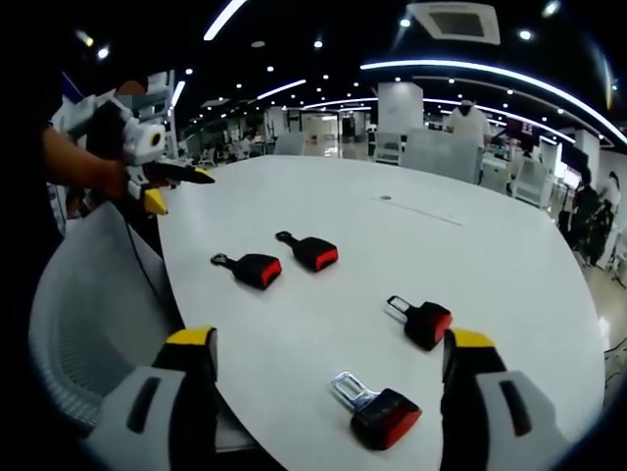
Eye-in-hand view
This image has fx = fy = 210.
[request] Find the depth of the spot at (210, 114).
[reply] around 4931 mm
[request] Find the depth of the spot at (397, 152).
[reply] around 2785 mm
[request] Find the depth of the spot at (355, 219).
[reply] around 493 mm
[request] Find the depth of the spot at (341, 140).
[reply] around 5770 mm
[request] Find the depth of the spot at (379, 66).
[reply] around 3374 mm
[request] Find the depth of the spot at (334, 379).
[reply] around 174 mm
